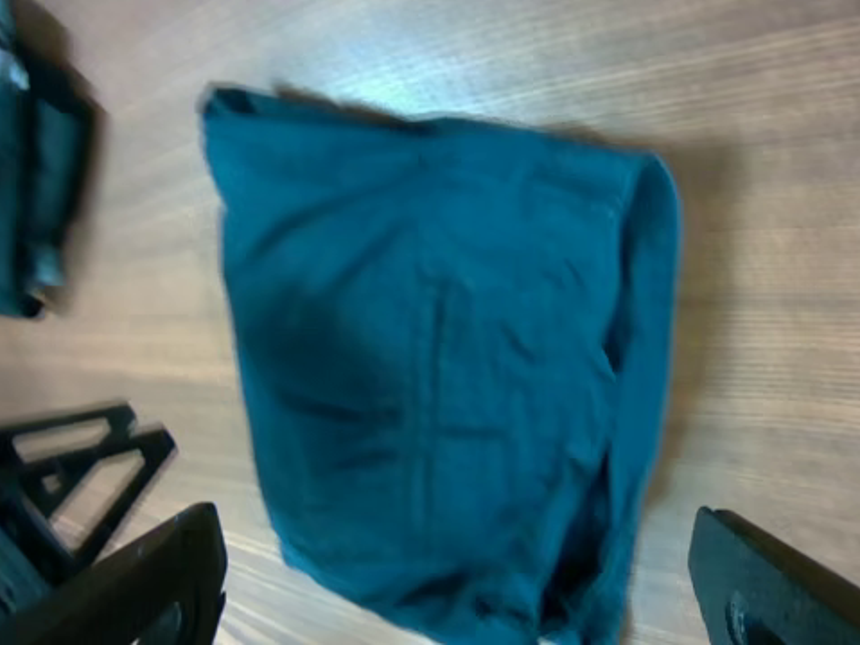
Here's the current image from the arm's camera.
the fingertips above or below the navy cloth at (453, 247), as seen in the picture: below
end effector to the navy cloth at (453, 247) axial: 7.3 in
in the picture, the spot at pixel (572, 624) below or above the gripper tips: below
